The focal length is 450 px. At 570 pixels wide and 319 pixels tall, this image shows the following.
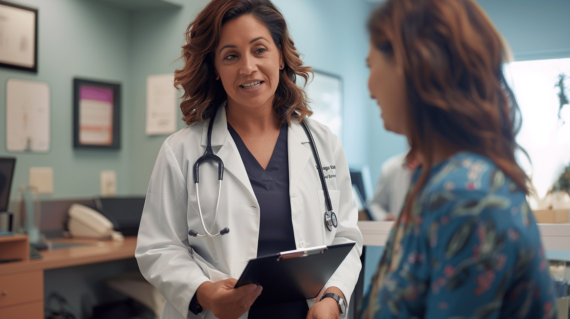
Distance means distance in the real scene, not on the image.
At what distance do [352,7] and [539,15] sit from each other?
1.18m

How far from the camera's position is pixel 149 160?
10.2ft

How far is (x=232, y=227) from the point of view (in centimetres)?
114

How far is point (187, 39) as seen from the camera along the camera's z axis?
1.31 meters

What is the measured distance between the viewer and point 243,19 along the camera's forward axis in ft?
3.98

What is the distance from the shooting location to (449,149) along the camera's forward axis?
21.5 inches

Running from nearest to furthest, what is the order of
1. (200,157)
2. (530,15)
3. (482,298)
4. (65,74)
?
1. (482,298)
2. (200,157)
3. (530,15)
4. (65,74)

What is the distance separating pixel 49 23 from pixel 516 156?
9.73 ft

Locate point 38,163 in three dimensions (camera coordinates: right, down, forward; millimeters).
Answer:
(-1495, 23, 2748)

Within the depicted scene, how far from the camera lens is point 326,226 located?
4.04ft

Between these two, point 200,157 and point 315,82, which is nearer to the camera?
point 200,157

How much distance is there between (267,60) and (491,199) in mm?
856

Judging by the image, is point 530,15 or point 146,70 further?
point 146,70

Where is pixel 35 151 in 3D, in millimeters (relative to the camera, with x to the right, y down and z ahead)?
(-1508, -46, 2736)

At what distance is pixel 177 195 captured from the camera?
117 centimetres

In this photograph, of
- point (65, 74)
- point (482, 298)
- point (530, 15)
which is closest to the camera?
point (482, 298)

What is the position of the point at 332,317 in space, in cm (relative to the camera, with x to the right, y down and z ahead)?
(11, 38, 110)

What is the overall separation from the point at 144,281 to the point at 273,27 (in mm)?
1937

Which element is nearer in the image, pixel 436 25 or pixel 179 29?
pixel 436 25

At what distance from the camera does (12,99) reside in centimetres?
262

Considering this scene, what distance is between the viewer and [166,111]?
2.98m

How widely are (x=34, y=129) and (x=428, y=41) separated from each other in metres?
2.76

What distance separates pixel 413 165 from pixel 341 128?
2.64 metres
